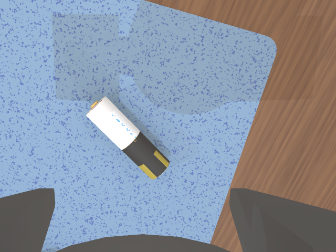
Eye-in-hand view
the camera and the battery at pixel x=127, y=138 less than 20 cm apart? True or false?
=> true
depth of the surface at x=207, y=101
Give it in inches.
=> roughly 7.1 in
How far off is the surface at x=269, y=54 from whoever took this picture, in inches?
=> roughly 7.0 in
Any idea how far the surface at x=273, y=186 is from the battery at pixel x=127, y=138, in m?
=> roughly 0.093 m
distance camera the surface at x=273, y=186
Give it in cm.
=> roughly 19.6 cm
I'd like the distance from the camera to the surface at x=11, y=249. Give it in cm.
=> roughly 7.3 cm
